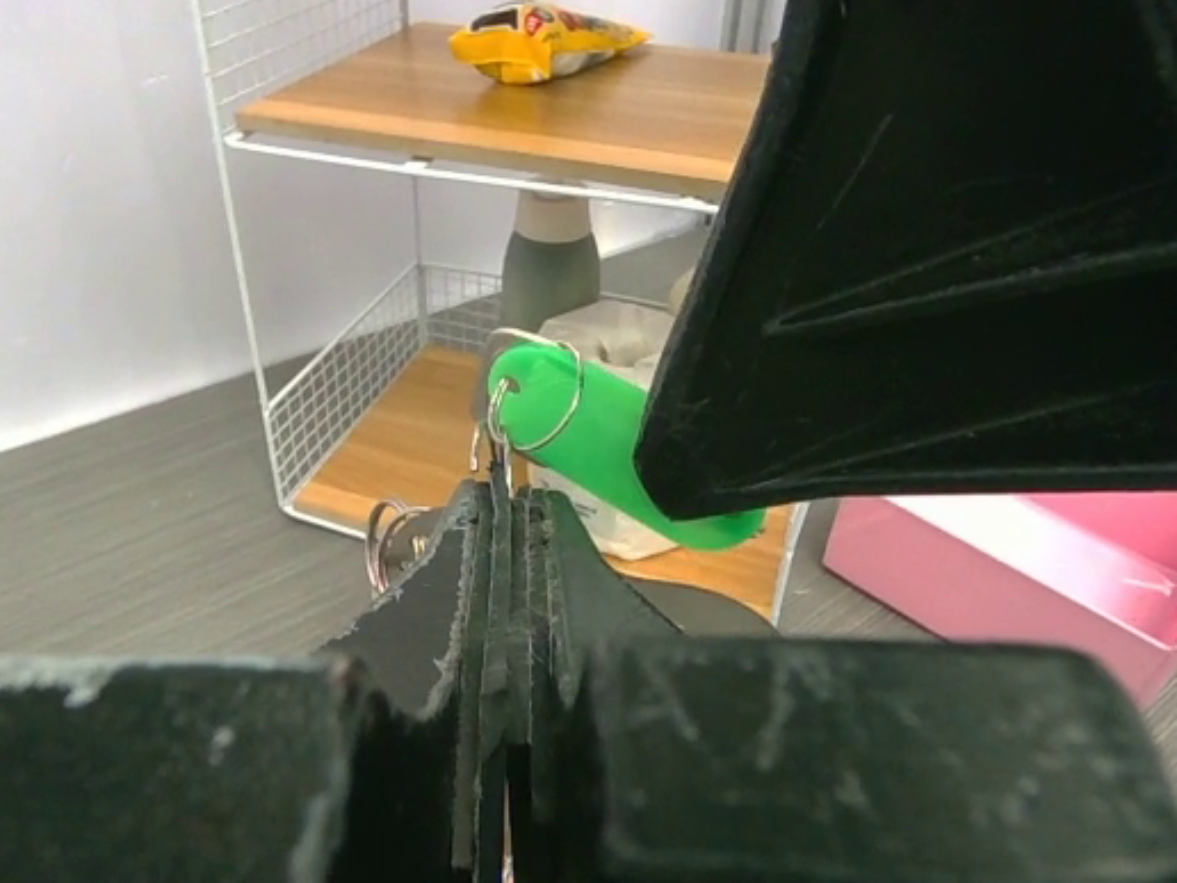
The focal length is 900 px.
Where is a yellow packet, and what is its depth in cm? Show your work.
Position in the image: (521, 42)
Edges: (549, 3), (549, 78)
Span in pixels = 78 - 3 = 75 px
True span: about 3.6 cm
Depth = focal length * true span / span in pixels = 900 * 3.6 / 75 = 43.2 cm
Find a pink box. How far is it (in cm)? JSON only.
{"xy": [1105, 573], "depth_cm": 51.8}
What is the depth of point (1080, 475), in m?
0.094
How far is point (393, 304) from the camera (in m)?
0.631
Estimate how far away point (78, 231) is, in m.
0.577
